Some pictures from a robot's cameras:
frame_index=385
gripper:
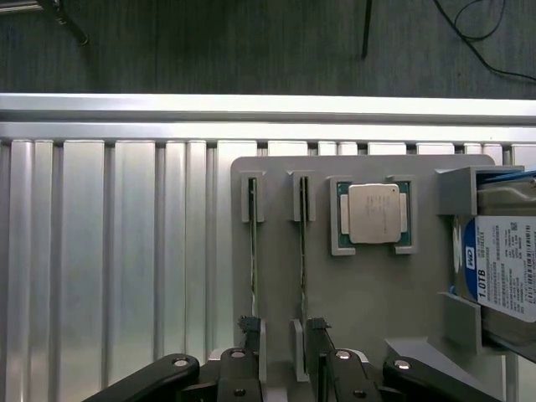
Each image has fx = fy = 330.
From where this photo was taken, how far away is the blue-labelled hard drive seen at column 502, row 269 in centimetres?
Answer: roughly 19.9 cm
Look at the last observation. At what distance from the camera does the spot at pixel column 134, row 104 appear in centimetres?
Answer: roughly 25.9 cm
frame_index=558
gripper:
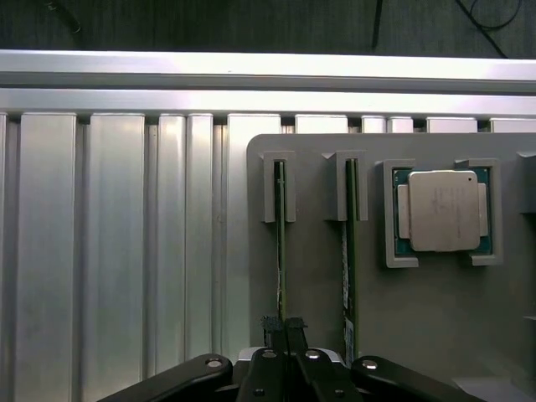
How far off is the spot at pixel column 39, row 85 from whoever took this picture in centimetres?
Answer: roughly 19.3 cm
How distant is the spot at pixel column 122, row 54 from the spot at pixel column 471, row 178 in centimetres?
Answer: roughly 20.9 cm
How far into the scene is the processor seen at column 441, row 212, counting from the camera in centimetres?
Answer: roughly 17.4 cm
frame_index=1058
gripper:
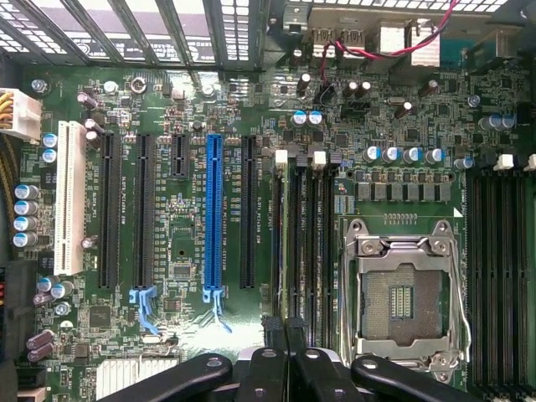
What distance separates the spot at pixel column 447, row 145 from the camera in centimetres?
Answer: roughly 21.2 cm
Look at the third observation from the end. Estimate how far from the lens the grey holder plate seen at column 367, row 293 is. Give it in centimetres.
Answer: roughly 25.0 cm
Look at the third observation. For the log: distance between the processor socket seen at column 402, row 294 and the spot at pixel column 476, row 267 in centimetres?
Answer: roughly 5.2 cm
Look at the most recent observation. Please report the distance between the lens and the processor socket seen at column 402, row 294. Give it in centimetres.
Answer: roughly 20.4 cm
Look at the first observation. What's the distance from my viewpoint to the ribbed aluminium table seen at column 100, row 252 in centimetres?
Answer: roughly 25.4 cm
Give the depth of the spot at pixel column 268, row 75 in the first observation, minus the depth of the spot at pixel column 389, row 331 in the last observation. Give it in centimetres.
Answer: 91.0 cm
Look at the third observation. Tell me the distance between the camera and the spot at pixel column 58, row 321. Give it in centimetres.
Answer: roughly 19.3 cm
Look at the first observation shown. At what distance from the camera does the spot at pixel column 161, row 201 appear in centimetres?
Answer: roughly 26.0 cm
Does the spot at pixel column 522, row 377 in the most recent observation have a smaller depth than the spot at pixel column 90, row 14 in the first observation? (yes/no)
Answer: yes
